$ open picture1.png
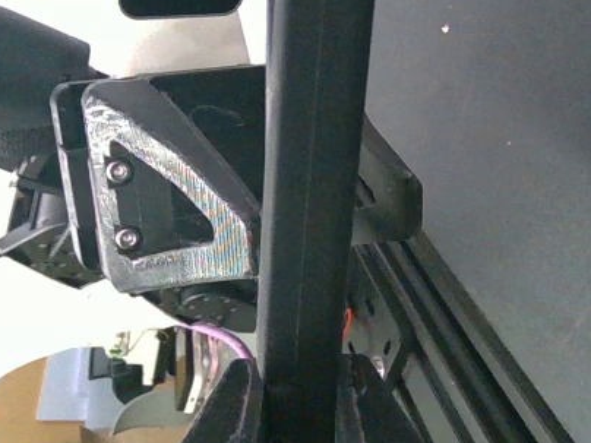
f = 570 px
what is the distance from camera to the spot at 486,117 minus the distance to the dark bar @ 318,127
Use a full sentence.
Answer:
The spot at 486,117 sits deeper in the scene than the dark bar @ 318,127, by 9.2 inches.
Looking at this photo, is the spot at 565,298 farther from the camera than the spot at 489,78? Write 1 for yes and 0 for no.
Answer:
0
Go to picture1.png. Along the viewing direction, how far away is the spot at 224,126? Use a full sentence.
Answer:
Along the camera's viewing axis, the spot at 224,126 is 7.5 inches out.
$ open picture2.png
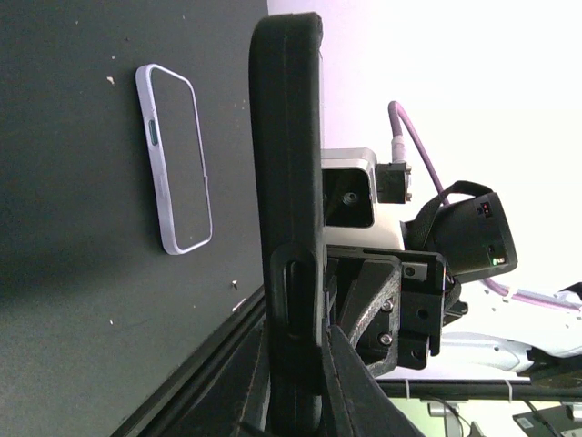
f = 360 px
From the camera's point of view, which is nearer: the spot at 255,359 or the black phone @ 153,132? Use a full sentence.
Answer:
Of the spot at 255,359 and the black phone @ 153,132, nearest the camera position is the spot at 255,359.
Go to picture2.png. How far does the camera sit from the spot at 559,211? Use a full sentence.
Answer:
Measured from the camera, the spot at 559,211 is 27.4 inches away.
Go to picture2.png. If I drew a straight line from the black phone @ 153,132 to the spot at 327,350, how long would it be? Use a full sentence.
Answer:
The distance of the black phone @ 153,132 from the spot at 327,350 is about 9.5 inches.
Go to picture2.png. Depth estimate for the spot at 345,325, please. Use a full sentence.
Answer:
From where the picture was taken, the spot at 345,325 is about 6.7 inches away.
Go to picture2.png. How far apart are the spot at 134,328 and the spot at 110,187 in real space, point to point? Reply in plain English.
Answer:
Straight-line distance, the spot at 134,328 to the spot at 110,187: 3.8 inches.
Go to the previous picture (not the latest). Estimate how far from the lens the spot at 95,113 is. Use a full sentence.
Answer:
The spot at 95,113 sits 6.3 inches from the camera.
